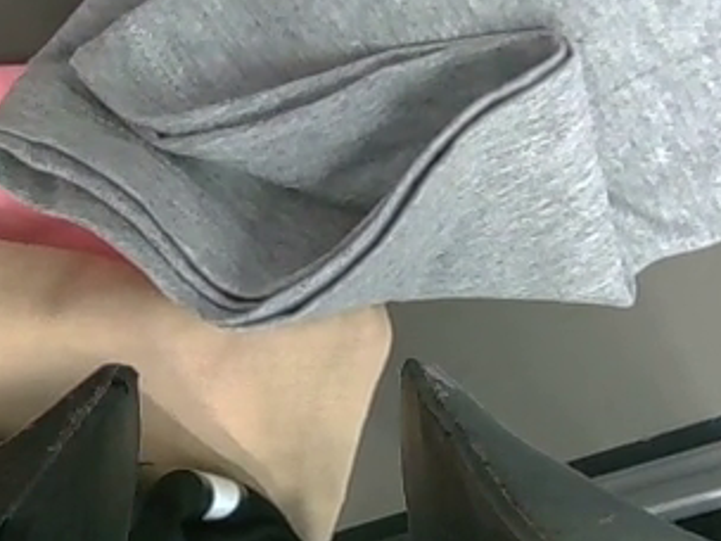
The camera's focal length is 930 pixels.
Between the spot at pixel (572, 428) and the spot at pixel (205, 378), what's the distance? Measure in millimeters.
145 mm.

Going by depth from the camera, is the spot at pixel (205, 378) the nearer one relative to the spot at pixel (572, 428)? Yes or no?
Yes.

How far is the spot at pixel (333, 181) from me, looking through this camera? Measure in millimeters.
221 mm.

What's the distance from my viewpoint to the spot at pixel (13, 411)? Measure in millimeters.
212 mm.

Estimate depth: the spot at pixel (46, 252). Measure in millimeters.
214 mm.

